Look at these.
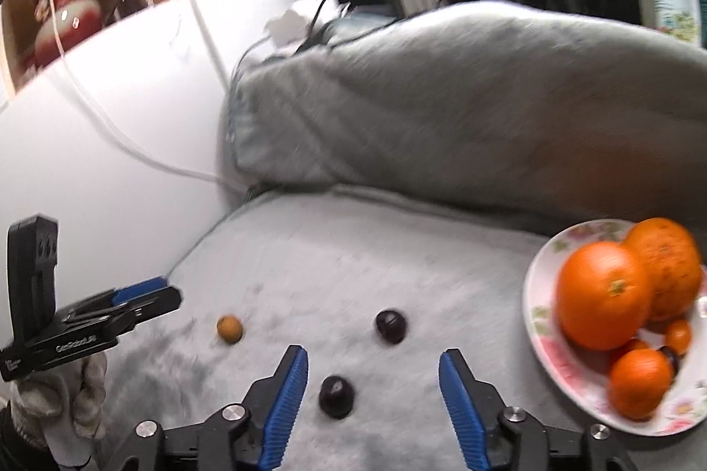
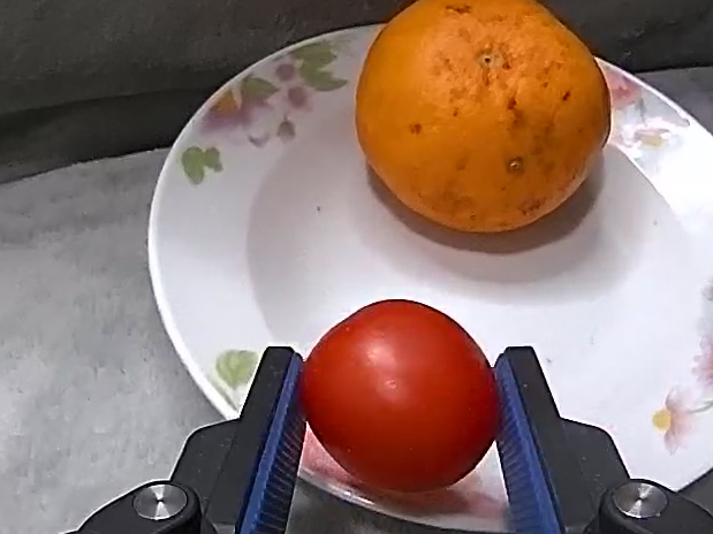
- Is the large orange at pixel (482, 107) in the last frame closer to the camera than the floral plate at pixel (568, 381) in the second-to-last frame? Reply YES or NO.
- NO
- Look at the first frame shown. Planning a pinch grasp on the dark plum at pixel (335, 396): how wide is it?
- 2.3cm
